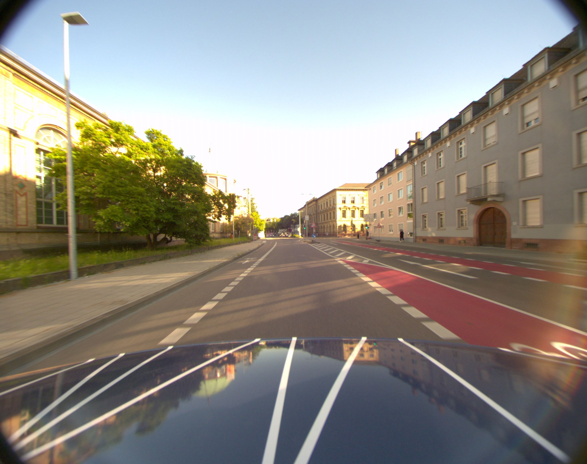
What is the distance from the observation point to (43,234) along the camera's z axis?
1094 centimetres

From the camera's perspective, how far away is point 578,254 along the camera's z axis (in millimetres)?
9806

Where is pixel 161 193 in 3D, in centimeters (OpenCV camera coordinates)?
(-827, -251, 1284)

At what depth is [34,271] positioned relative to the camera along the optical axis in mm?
6441

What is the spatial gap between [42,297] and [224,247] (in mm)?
17630

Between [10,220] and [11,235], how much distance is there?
0.71 metres

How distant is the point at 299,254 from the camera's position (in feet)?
51.7

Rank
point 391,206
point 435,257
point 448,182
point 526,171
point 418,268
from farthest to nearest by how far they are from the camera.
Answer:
1. point 391,206
2. point 448,182
3. point 526,171
4. point 435,257
5. point 418,268

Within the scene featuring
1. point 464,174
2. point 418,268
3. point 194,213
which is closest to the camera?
point 418,268

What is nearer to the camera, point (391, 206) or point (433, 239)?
point (433, 239)

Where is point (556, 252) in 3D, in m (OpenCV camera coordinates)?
(16.30, 1.14, 12.81)

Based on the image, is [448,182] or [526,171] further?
[448,182]

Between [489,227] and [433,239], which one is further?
[433,239]

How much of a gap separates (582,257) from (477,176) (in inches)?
434

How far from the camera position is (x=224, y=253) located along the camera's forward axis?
1702cm

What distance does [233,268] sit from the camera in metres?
10.6

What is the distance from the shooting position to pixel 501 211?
54.3ft

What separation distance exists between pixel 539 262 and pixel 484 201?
344 inches

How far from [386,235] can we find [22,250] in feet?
130

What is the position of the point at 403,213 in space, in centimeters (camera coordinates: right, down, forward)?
(1635, -309, 3088)

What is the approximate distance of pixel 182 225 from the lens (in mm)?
14714

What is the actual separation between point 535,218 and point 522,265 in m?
7.64

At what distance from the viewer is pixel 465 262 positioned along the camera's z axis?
414 inches
